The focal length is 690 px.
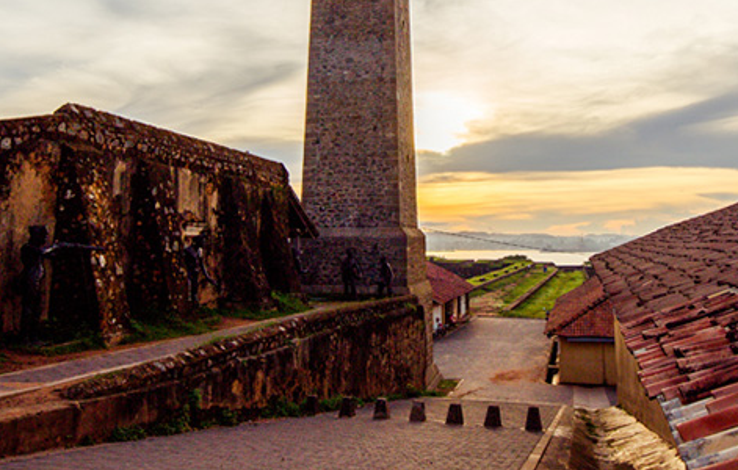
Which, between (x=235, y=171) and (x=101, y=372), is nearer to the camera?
(x=101, y=372)

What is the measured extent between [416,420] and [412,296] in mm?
9729

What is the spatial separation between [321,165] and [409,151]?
339 centimetres

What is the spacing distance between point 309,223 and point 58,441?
1391 centimetres

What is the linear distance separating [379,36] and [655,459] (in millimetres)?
17879

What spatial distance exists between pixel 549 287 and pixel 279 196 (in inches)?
2044

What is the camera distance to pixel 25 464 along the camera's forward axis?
570 cm

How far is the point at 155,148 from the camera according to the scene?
12293 mm

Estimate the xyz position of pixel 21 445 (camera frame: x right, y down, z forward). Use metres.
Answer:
(-2.97, 1.79, 6.01)

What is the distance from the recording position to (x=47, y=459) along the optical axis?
5.99 meters

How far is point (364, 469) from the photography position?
294 inches

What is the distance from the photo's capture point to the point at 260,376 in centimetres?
1059

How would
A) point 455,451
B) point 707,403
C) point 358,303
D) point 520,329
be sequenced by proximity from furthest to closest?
point 520,329 > point 358,303 > point 455,451 > point 707,403

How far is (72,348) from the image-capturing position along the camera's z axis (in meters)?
9.42

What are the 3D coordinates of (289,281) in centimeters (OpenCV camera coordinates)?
(-199, 112, 1723)

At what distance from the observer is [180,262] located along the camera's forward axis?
12.6 metres

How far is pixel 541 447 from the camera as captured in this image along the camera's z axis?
31.5 ft

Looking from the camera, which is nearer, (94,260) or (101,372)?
(101,372)

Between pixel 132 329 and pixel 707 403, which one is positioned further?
pixel 132 329

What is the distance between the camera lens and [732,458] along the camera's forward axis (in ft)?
7.14

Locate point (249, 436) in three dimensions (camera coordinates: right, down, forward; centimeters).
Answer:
(-147, 247, 866)

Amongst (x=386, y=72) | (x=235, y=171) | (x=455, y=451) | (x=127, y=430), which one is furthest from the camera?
(x=386, y=72)

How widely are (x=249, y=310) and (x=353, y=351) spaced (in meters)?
2.40
